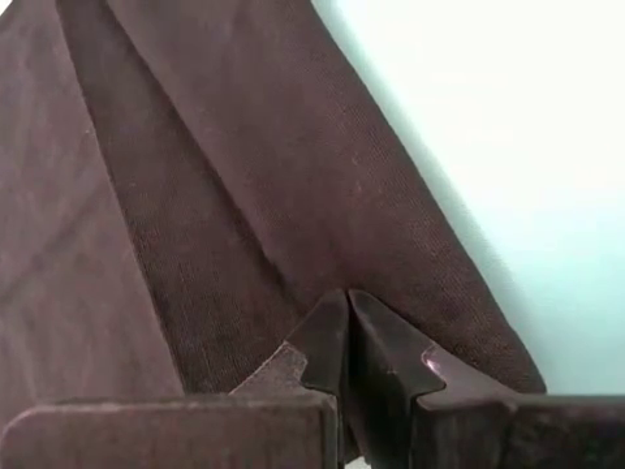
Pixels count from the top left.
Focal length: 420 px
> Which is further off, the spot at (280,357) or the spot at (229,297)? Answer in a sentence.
Seen from the camera, of the spot at (280,357) and the spot at (229,297) the further one is the spot at (229,297).
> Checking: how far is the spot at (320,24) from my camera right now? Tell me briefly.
The spot at (320,24) sits 11.7 cm from the camera.
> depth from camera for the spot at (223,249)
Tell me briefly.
The depth of the spot at (223,249) is 12.8 cm.
